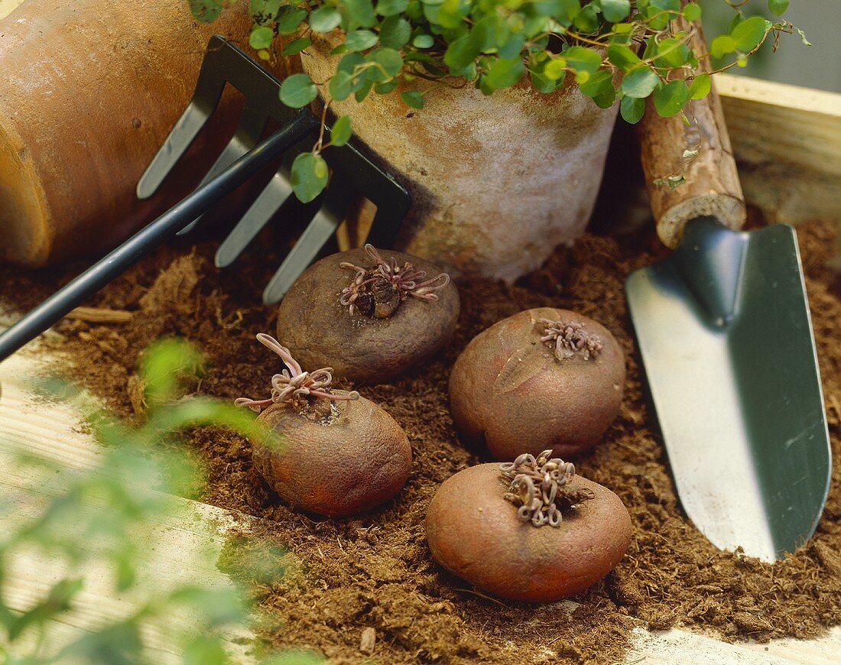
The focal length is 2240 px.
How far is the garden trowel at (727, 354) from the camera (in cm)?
91.4
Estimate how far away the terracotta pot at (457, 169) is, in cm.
89.4
